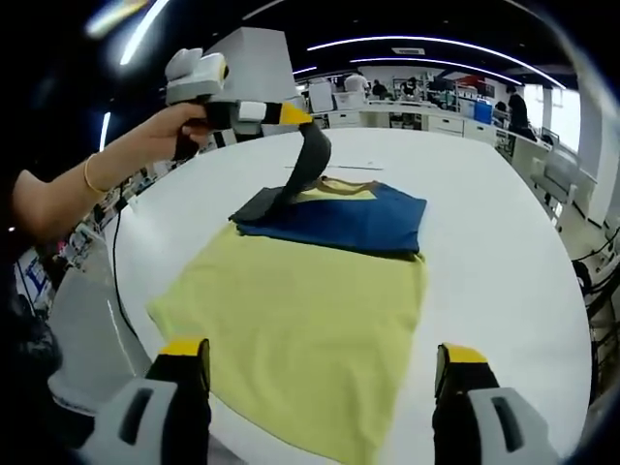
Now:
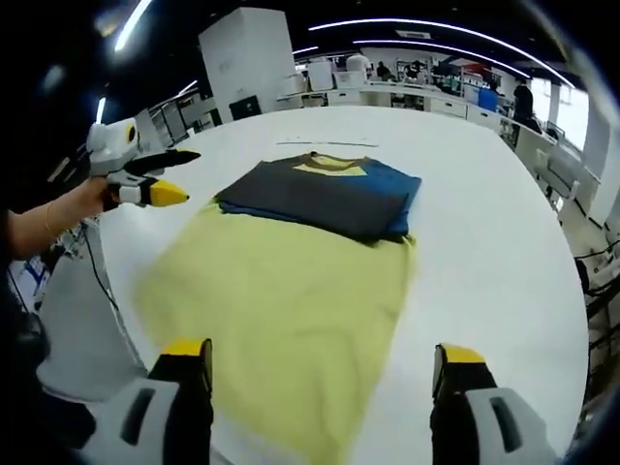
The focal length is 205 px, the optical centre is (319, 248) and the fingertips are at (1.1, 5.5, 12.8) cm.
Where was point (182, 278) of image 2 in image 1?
[203, 296]
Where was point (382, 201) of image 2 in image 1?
[392, 223]
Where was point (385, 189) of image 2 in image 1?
[394, 211]
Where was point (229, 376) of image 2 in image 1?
[257, 386]
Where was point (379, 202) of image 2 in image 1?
[389, 224]
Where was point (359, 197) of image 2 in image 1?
[371, 219]
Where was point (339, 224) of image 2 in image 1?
[354, 244]
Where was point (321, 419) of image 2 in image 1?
[353, 423]
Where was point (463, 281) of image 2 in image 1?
[470, 291]
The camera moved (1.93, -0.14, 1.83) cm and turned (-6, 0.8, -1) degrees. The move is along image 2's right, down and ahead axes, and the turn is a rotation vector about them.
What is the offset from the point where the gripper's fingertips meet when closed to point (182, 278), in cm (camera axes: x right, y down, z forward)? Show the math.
In image 1: (203, 296)
Lens distortion: too large to triangulate
Depth: about 23.4 cm
Right of the camera: about -18.8 cm
Down from the camera: about 4.1 cm
Offset = (right, down, depth) - fingertips = (-18.8, 4.1, 23.4) - (1.1, 5.5, 12.8) = (-19.9, -1.4, 10.6) cm
Is that point where the fingertips would close? no
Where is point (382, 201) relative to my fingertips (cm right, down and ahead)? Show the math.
In image 1: (392, 223)
Lens distortion: small
With the camera's turn undone = (392, 223) rotated by (6, -0.8, 1) degrees = (391, 202)
Disparity in x = 391 - 382 = 9 px, too small to triangulate
Depth: about 26.0 cm
Right of the camera: about 8.4 cm
Down from the camera: about -6.2 cm
Offset = (right, down, depth) - fingertips = (8.4, -6.2, 26.0) - (1.1, 5.5, 12.8) = (7.3, -11.7, 13.2) cm
Is that point where the fingertips would close? no
